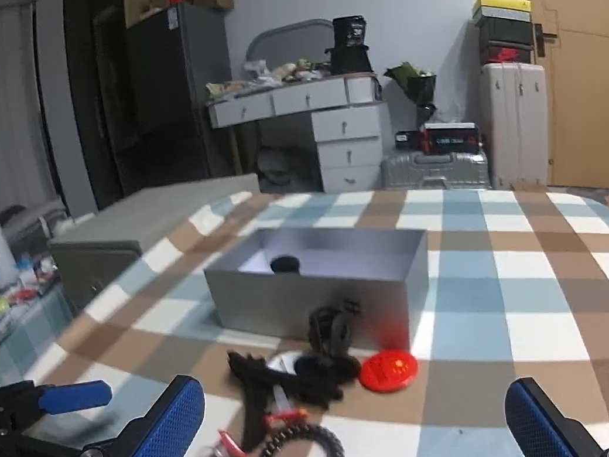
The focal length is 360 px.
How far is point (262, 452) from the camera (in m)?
0.195
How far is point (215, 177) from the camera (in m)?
2.014
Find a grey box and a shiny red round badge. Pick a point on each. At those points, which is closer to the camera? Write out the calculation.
Grey box: at (245, 297), depth ~ 29.8 cm
Shiny red round badge: at (391, 369), depth ~ 24.9 cm
Comparison: 24.9 < 29.8
Closer: shiny red round badge
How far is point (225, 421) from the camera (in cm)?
22.6
